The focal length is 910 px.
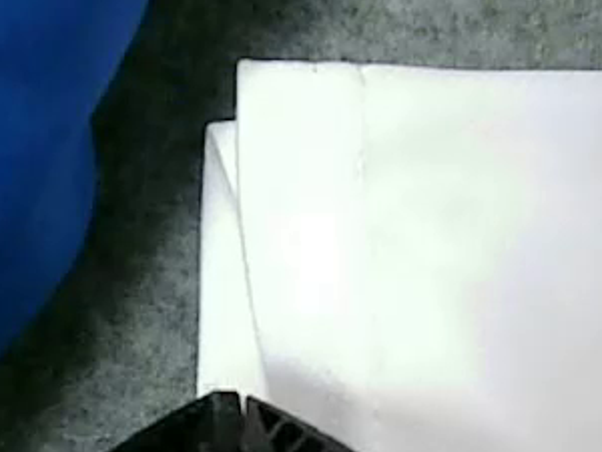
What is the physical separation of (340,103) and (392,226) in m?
0.020

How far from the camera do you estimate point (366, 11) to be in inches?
5.67

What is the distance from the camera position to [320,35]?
0.143m

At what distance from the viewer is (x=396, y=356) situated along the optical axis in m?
0.135

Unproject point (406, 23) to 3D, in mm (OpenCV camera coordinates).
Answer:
(16, -32, 145)

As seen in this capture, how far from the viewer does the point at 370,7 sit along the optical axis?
0.144 meters

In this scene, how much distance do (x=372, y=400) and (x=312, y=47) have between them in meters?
0.055

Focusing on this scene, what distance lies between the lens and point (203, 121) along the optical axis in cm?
14.0

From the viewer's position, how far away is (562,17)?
0.482ft

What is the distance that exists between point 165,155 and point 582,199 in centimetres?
6.4

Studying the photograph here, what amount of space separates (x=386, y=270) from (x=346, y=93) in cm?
2.7

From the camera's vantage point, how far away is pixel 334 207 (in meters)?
0.137

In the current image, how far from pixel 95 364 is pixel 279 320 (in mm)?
29

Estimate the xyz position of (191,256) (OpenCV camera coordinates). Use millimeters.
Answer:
(-17, 5, 139)

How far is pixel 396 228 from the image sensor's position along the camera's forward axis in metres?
0.137

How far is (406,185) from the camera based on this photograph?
0.452ft

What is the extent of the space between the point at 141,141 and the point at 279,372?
41 millimetres

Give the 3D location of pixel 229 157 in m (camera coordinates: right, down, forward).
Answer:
(-0.011, -0.010, 0.138)
